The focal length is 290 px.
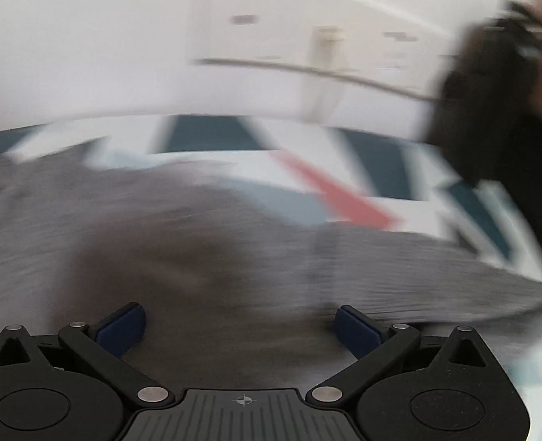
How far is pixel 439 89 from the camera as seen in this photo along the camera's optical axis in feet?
1.022

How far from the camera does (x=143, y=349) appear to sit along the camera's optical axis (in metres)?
0.127

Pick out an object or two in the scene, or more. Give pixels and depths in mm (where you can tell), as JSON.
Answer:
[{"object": "sweater", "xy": [175, 247], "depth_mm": 167}, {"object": "black bag", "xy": [493, 91]}]

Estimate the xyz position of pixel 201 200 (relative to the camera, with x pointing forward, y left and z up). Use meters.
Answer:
(0.195, 0.046, 0.014)

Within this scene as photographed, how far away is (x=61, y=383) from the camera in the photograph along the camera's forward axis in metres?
0.046

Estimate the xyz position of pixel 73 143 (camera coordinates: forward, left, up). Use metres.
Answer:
(0.244, 0.196, 0.082)

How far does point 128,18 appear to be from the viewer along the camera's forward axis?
21.8 centimetres

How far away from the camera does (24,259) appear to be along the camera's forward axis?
0.144 m

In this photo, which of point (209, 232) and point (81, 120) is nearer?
point (209, 232)

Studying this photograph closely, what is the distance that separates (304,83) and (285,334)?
0.871 ft

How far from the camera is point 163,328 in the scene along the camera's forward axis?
0.451 feet

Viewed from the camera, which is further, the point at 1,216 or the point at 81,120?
the point at 81,120

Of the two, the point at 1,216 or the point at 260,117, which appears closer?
the point at 1,216

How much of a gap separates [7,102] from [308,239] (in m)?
0.382

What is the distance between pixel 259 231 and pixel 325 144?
15.7cm

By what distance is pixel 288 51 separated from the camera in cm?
27.3

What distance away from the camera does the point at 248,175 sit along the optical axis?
24.6cm

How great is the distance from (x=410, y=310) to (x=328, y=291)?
50 millimetres
